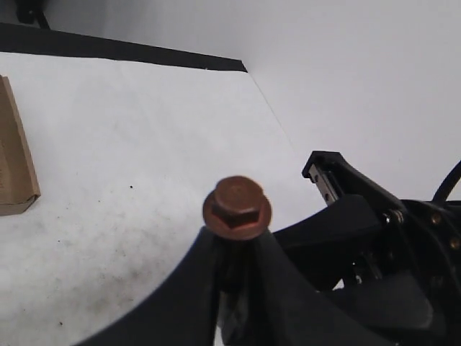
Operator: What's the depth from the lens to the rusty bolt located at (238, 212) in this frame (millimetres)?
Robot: It's about 90 millimetres away.
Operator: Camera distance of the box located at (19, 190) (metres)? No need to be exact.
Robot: 0.37 metres.
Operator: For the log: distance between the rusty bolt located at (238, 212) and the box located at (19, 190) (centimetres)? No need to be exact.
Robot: Estimated: 35 centimetres.
